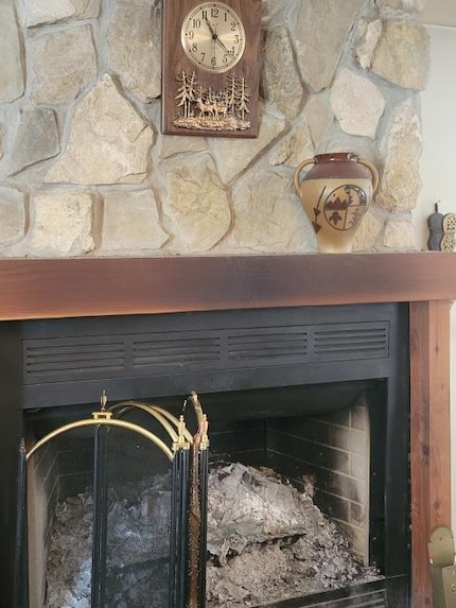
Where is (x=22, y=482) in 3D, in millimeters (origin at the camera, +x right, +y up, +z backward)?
(-441, -383, -1452)

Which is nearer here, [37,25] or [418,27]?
[37,25]

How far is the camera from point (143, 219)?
1683 millimetres

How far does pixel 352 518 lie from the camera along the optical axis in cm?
221

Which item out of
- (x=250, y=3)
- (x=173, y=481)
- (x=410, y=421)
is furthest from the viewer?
(x=410, y=421)

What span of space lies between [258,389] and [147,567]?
58cm

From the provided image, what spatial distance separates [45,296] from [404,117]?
115cm

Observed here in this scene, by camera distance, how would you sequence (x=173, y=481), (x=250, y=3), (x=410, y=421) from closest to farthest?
(x=173, y=481) → (x=250, y=3) → (x=410, y=421)

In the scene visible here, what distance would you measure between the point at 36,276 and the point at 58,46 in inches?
21.6

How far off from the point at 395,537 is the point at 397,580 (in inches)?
5.2

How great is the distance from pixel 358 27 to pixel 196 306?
92 centimetres

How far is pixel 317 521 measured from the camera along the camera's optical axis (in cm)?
227

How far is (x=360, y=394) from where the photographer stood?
211 centimetres

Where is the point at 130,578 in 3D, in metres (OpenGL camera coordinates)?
(-0.22, -0.61, -1.53)

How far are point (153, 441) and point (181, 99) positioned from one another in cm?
83

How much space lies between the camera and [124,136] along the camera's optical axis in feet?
5.39

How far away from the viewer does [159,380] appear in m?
1.72

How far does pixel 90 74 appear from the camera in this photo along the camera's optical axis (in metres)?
1.61

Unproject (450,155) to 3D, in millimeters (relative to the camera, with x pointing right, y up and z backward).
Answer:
(844, 567, -2654)

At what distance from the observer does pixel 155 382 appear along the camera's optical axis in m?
1.71

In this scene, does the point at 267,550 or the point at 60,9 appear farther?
the point at 267,550

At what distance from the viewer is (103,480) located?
1521mm
